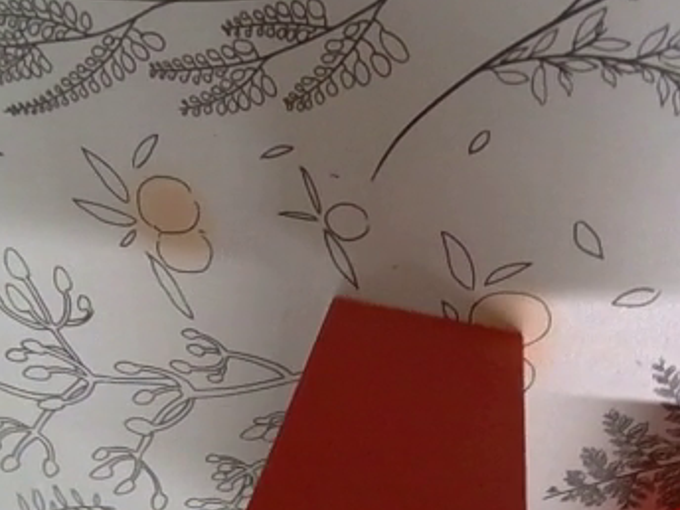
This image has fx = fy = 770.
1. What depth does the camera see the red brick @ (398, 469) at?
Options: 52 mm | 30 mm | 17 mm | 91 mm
91 mm
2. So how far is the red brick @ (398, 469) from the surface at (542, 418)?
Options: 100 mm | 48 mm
48 mm
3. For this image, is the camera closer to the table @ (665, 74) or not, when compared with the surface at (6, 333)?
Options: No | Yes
Yes
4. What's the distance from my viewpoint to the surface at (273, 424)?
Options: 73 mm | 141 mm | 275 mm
141 mm
